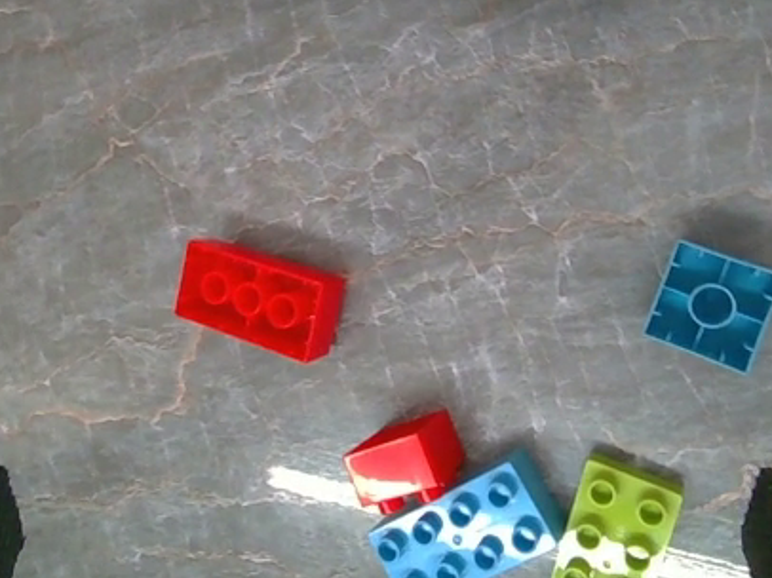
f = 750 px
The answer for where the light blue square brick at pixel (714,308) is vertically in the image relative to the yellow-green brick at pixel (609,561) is up.
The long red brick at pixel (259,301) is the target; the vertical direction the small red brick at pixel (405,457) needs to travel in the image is up.
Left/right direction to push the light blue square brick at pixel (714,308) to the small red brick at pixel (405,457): left.
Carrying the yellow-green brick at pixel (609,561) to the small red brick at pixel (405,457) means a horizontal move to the left in the frame.
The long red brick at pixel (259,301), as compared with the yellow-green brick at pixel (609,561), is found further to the left in the image.
